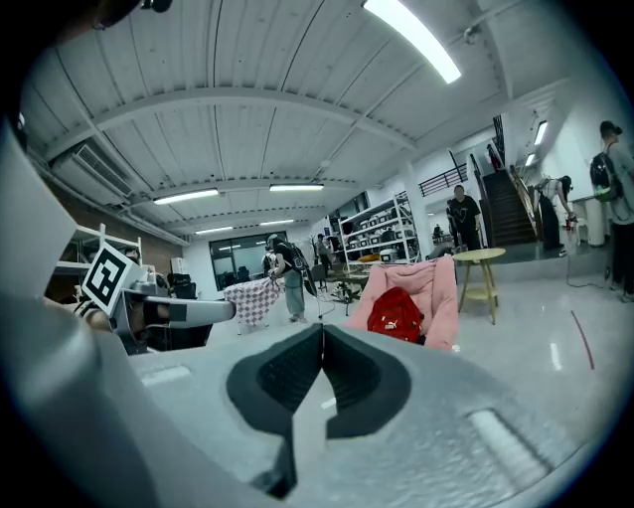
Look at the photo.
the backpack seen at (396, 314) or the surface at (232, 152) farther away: surface at (232, 152)
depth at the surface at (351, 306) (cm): 270.8
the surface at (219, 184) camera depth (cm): 256.4
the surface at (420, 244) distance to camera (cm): 267.1
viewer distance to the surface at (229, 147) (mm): 1823
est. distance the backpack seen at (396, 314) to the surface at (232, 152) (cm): 295.1
